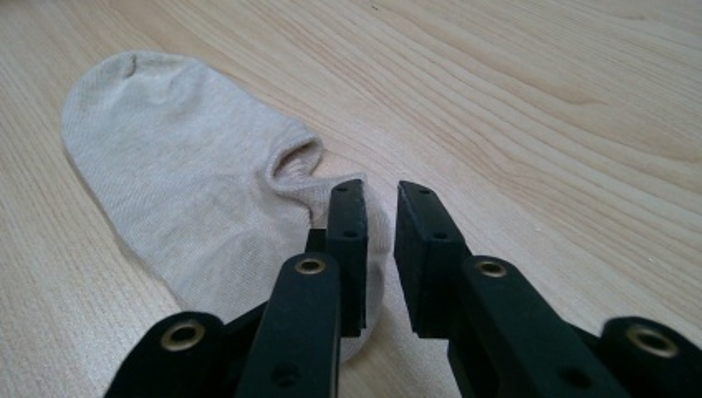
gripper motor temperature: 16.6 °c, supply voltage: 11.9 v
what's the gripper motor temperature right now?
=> the gripper motor is at 16.6 °c.
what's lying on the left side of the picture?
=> a sock
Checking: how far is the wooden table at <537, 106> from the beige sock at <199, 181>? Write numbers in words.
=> Sixteen centimetres.
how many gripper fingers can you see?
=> there are two gripper fingers.
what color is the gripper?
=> the gripper is black.
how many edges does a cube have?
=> a cube has 12 edges.
